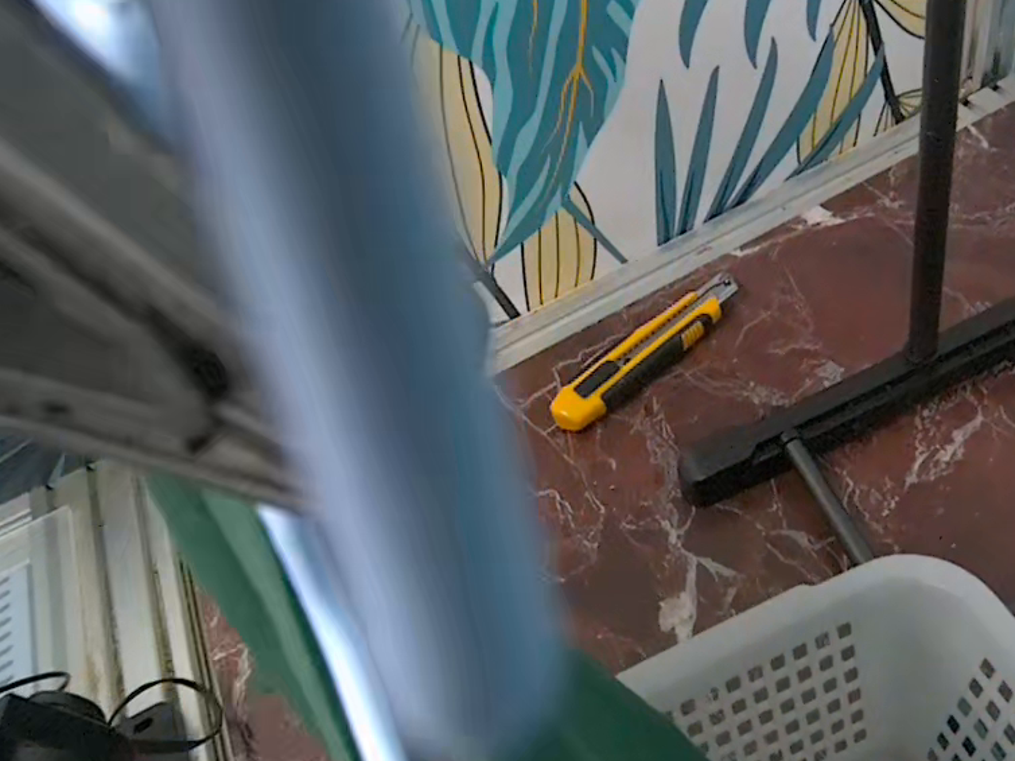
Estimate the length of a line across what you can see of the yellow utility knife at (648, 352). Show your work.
Physical size: about 15.7 cm
Endpoints: (556, 423), (736, 286)
Size in the image = sqrt((736 - 556)^2 + (423 - 286)^2) = 226 px
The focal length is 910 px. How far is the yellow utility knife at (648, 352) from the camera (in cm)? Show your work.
Distance from the camera = focal length * physical size / size in the image = 910 * 15.7 / 226 = 63.2 cm
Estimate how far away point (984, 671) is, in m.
0.36
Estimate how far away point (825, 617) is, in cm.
37.5
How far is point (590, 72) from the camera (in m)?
0.63
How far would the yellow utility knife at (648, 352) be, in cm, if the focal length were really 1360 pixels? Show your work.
Distance from the camera = focal length * physical size / size in the image = 1360 * 15.7 / 226 = 94.5 cm
